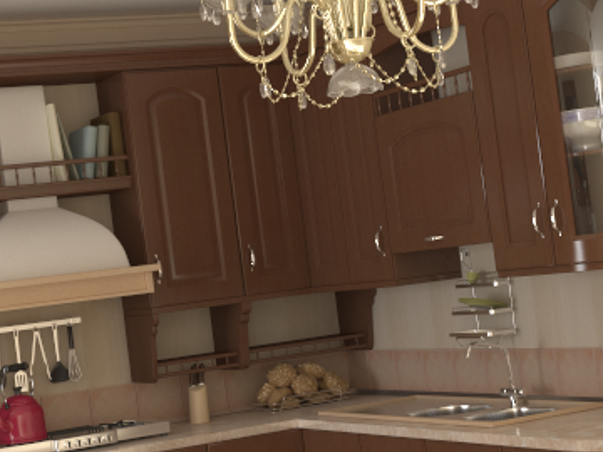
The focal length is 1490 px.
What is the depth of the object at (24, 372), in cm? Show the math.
Endpoints: (16, 329), (30, 391)
Physical size: about 24.6 cm
Apparent size = sqrt((30 - 16)^2 + (391 - 329)^2) = 64 px
Depth = focal length * physical size / apparent size = 1490 * 24.6 / 64 = 572.7 cm
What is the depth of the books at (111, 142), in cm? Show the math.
Endpoints: (104, 112), (114, 175)
Physical size: about 25.1 cm
Apparent size = sqrt((114 - 104)^2 + (175 - 112)^2) = 64 px
Depth = focal length * physical size / apparent size = 1490 * 25.1 / 64 = 584.4 cm
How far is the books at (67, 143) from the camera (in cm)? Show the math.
Endpoints: (55, 106), (75, 180)
Physical size: about 30.1 cm
Apparent size = sqrt((75 - 55)^2 + (180 - 106)^2) = 77 px
Depth = focal length * physical size / apparent size = 1490 * 30.1 / 77 = 582.5 cm
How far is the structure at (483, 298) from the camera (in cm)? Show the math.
Endpoints: (468, 248), (460, 345)
Physical size: about 35.1 cm
Apparent size = sqrt((468 - 460)^2 + (345 - 248)^2) = 97 px
Depth = focal length * physical size / apparent size = 1490 * 35.1 / 97 = 539.2 cm
